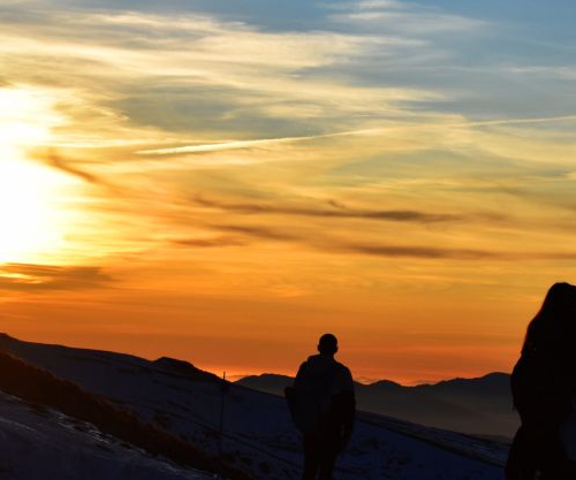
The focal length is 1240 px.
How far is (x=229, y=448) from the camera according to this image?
214 ft

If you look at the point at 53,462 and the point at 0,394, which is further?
the point at 0,394

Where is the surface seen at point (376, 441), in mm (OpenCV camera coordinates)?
(5392, 12338, 75512)

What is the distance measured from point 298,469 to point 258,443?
987cm

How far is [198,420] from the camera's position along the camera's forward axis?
74.3m

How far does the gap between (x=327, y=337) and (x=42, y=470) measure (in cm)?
1026

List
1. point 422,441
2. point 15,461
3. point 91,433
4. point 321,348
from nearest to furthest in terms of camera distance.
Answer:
point 321,348 < point 15,461 < point 91,433 < point 422,441

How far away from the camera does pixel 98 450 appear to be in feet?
84.0

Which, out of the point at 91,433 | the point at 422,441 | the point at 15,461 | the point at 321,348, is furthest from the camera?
the point at 422,441

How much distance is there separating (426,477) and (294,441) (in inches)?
382

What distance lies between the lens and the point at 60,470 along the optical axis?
902 inches

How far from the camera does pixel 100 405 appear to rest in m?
35.7

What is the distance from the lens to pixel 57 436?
25.7 meters

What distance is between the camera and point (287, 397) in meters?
15.0

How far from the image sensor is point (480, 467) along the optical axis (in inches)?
2883

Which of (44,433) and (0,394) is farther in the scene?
(0,394)

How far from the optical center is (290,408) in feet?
48.7

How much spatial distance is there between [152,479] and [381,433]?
184 ft

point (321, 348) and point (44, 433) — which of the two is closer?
point (321, 348)

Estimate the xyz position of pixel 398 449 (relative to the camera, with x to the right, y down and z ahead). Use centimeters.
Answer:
(663, 1264, 7439)

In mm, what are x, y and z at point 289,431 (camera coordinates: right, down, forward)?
(110, 12168, 78471)

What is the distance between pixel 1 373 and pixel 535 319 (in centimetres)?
2860

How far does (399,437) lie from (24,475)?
57676 mm
